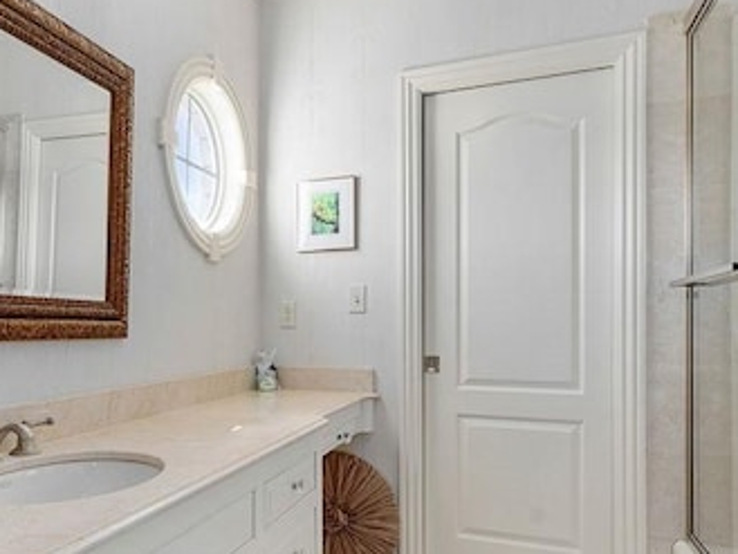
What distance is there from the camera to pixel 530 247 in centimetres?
266

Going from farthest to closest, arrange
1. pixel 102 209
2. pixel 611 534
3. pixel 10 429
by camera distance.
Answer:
pixel 611 534, pixel 102 209, pixel 10 429

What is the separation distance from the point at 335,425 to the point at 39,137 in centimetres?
138

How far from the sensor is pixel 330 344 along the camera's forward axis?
2.74 metres

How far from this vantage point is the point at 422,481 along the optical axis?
8.74 feet

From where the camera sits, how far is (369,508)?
8.54ft

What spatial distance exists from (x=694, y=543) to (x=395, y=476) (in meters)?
1.03

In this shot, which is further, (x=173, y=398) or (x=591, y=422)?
(x=591, y=422)

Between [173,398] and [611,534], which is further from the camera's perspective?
[611,534]

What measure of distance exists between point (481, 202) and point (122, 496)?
6.74ft

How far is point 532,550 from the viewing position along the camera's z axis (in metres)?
2.57

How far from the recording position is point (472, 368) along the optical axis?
8.80 feet

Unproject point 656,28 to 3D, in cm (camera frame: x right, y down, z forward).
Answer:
(99, -89, 258)

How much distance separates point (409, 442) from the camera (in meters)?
2.64

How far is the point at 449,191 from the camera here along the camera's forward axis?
2754 millimetres

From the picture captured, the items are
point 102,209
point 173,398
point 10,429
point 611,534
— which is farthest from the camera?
point 611,534

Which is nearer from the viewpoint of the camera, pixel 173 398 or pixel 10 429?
pixel 10 429

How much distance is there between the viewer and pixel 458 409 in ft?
8.79

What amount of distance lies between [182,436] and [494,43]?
203 centimetres

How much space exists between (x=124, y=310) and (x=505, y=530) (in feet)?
5.86

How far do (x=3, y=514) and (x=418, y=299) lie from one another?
1.99m

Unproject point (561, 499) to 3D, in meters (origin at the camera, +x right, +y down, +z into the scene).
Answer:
(0.72, 0.88, 2.57)

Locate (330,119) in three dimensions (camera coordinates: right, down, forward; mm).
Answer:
(-193, -691, 2837)
